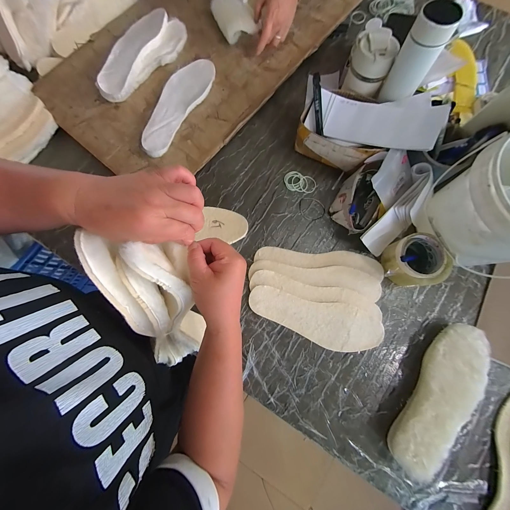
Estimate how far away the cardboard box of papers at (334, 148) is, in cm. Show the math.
Endpoints: (338, 71), (338, 169)
Real size ≈ 23.1 cm
Size in the image = 169 - 71 = 98 px
Focal length ≈ 220 px
Depth = focal length × real size / size in the image = 220 × 23.1 / 98 = 51.9 cm
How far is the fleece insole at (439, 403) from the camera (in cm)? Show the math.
Endpoints: (476, 327), (407, 475)
Real size ≈ 30.3 cm
Size in the image = √((476 - 407)² + (475 - 327)²) = 163 px
Depth = focal length × real size / size in the image = 220 × 30.3 / 163 = 40.9 cm
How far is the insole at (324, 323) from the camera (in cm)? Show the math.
Endpoints: (249, 306), (383, 330)
Real size ≈ 28.4 cm
Size in the image = √((383 - 249)² + (330 - 306)²) = 136 px
Depth = focal length × real size / size in the image = 220 × 28.4 / 136 = 45.9 cm
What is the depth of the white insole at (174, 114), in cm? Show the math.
Endpoints: (210, 60), (144, 151)
Real size ≈ 28.4 cm
Size in the image = √((210 - 144)² + (151 - 60)²) = 112 px
Depth = focal length × real size / size in the image = 220 × 28.4 / 112 = 55.8 cm
